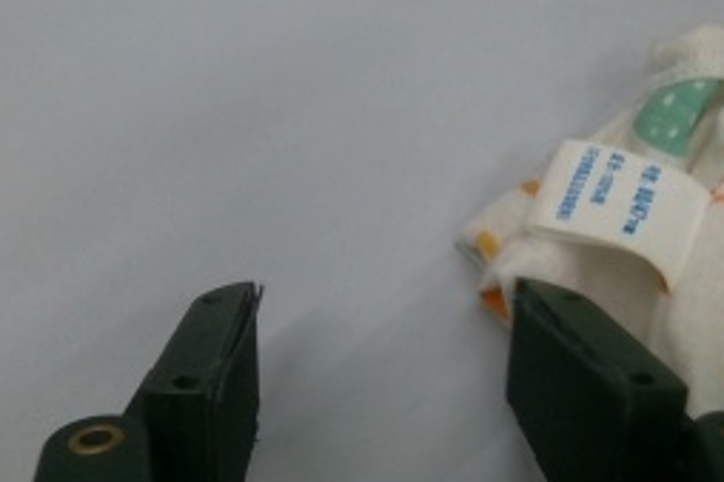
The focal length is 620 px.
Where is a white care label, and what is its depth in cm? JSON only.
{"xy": [619, 201], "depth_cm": 10.8}
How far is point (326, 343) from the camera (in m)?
0.118
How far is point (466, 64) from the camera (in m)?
0.142
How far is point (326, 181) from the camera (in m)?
0.132
